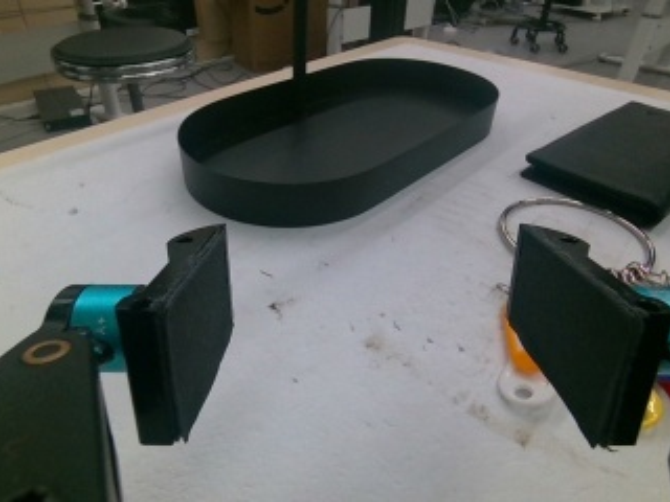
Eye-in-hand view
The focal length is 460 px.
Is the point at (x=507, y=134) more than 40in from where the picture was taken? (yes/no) No.
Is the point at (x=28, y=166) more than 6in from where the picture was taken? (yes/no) Yes.
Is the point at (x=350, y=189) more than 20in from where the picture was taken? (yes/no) No.
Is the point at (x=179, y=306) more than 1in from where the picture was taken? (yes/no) Yes.
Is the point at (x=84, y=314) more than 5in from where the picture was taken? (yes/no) No.
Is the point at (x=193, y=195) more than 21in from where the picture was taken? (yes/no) No.
